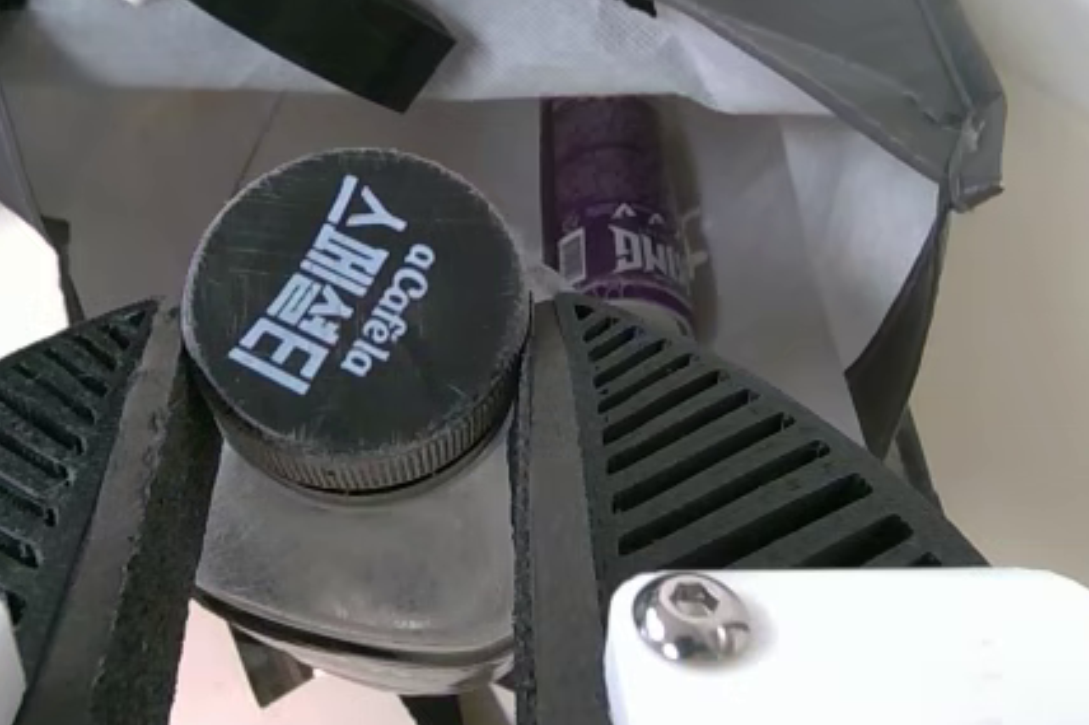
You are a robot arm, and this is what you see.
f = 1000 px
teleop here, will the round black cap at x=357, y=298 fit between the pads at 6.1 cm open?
Yes

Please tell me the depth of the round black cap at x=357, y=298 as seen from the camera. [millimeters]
108 mm

